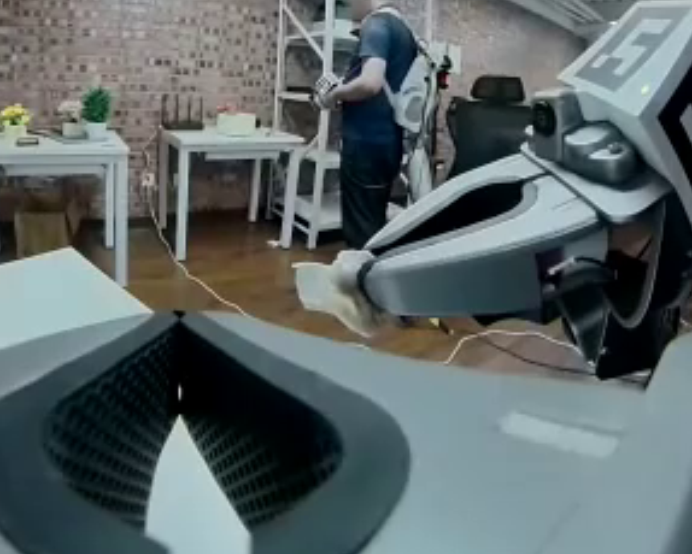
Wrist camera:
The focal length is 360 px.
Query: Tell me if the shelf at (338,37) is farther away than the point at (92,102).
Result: yep
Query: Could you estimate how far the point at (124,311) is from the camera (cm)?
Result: 45.2
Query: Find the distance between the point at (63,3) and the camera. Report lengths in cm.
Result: 128.3
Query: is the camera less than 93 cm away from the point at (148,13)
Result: nope
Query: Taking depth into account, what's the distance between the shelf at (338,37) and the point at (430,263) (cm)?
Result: 231.1
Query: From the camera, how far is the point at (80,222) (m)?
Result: 2.031
